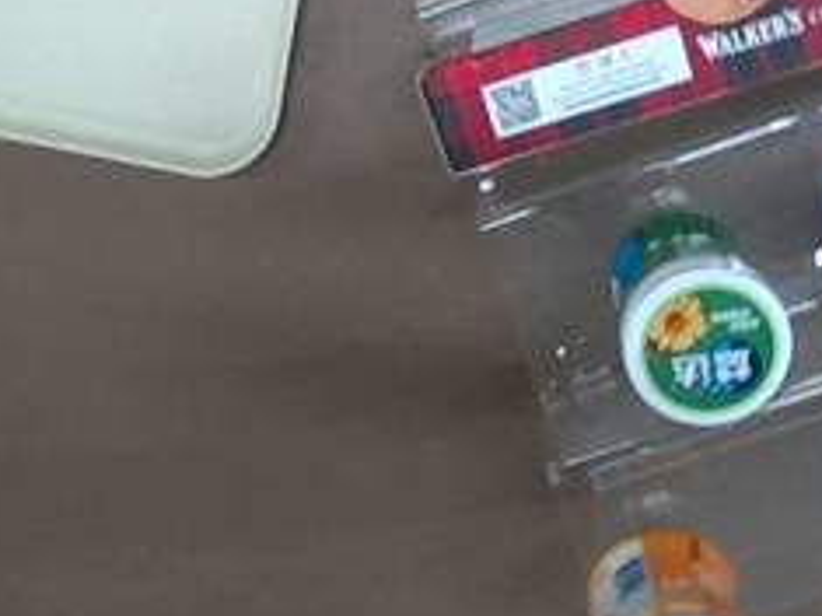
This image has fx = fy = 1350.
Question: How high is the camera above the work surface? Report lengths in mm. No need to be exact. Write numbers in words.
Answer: five hundred eighty-five millimetres

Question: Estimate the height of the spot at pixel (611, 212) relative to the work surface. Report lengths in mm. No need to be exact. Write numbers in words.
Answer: eighteen millimetres

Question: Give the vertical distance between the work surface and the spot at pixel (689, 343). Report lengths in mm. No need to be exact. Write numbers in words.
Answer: one hundred sixty-nine millimetres

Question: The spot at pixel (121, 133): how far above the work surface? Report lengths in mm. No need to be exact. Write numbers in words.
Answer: zero millimetres

